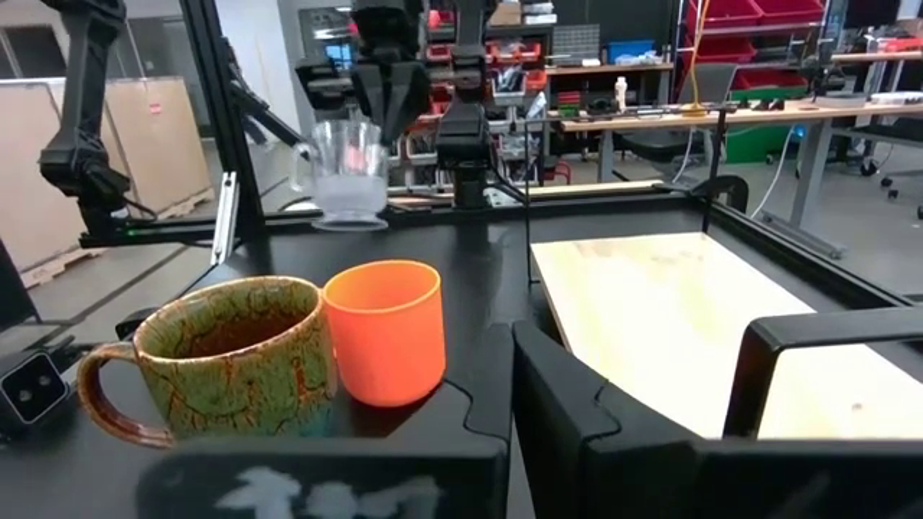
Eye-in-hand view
With the gripper as reference, the orange mug near x=382, y=296 sits to the left.
The fingertips would draw level with the orange mug near x=382, y=296 after a forward move of 25.1 centimetres.
